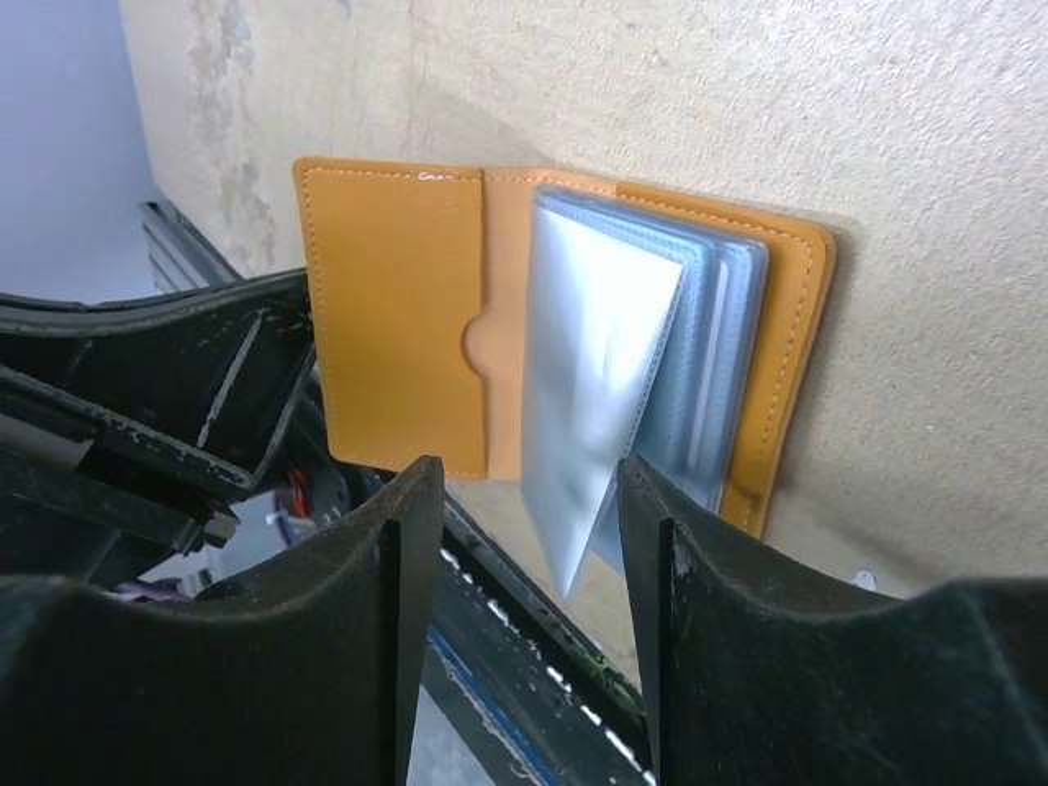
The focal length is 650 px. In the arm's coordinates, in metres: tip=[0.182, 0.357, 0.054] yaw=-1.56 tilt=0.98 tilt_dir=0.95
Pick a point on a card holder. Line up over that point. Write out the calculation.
Card holder: pixel (416, 246)
Spot straight below the gripper: (603, 440)
Gap right in the image ≈ -0.063 m
Gap up in the image ≈ 0.043 m
Image right, in the arm's axes = (cos(yaw), sin(yaw)) = (cos(-1.56), sin(-1.56)) = (0.011, -1.000)
Image up, in the arm's axes = (-sin(yaw), cos(yaw)) = (1.000, 0.011)
Move = gap right × image right + gap up × image up = -0.063 × (0.011, -1.000) + 0.043 × (1.000, 0.011) = (0.042, 0.063) m
Target = tip + move = (0.182, 0.357) + (0.042, 0.063) = (0.224, 0.420) m
Distance to move = √(0.042² + 0.063²) = 0.076 m
Lined up before the move (within 0.02 m)? 0.076 ≥ 0.02, so no
